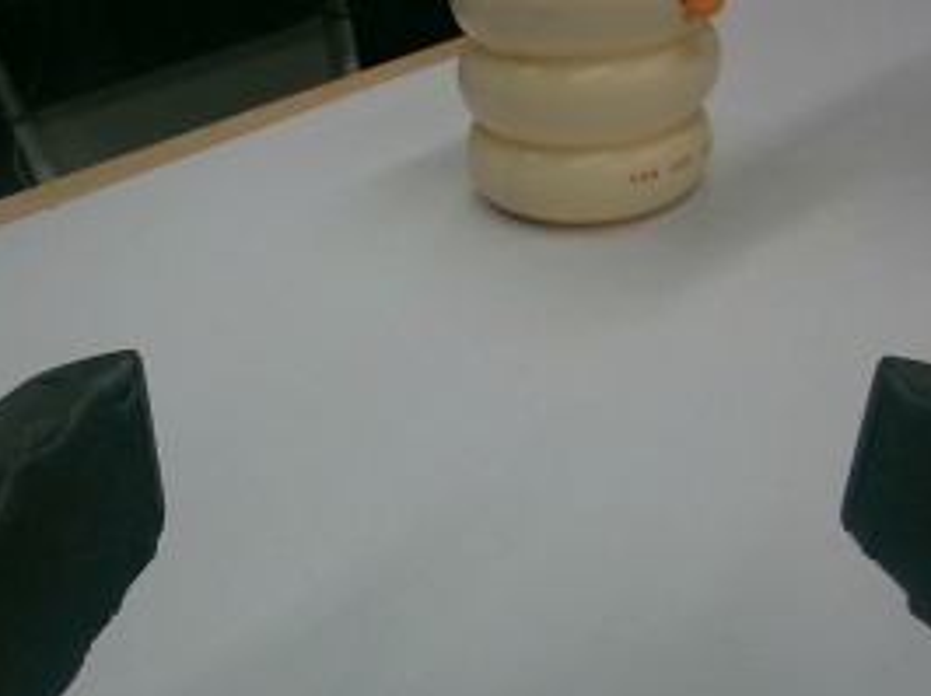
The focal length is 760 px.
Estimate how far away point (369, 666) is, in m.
0.170
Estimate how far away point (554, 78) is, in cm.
27.5
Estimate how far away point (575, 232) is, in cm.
31.2
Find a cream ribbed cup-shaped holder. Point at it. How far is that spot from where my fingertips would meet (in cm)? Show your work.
Where the fingertips would meet: pixel (516, 433), depth: about 11.2 cm
Cream ribbed cup-shaped holder: pixel (589, 75), depth: about 27.1 cm
Forward = object depth - fingertip depth = 27.1 - 11.2 = 15.9 cm
Right of the fingertips: about 4.1 cm
Down from the fingertips: about -12.6 cm
Straight-line distance = sqrt(forward^2 + right^2 + down^2) = sqrt(15.9^2 + 4.1^2 + (-12.6)^2) = 20.7 cm
